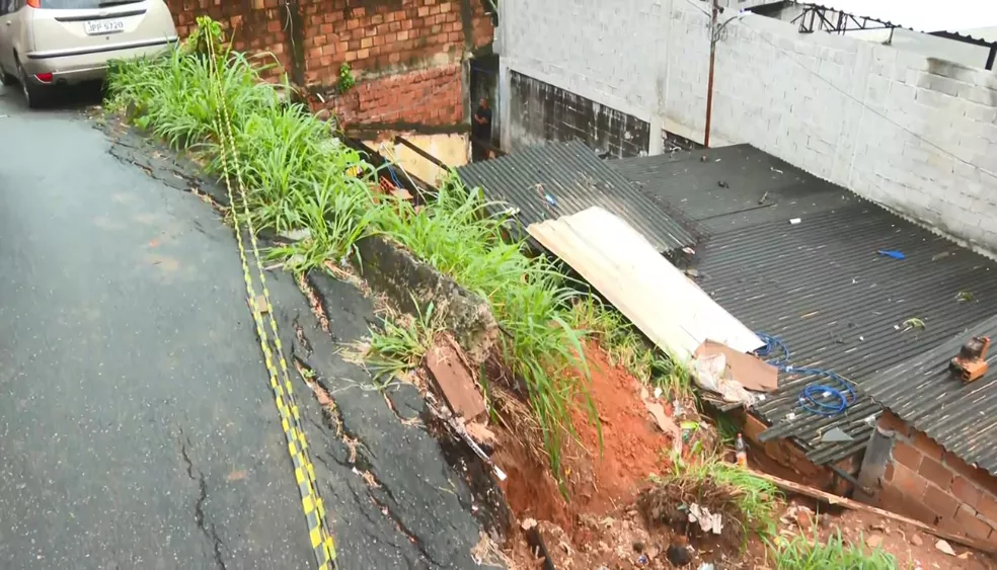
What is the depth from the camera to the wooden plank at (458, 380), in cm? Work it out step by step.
Edge pixels: (433, 343), (476, 418)
Physical size parallel to the image plane ≈ 42.4 cm
Size in pixels = √((476 − 433)² + (418 − 343)²) = 86 px
Focal length ≈ 730 px
Depth = focal length × physical size ÷ size in pixels = 730 × 42.4 ÷ 86 = 359.9 cm
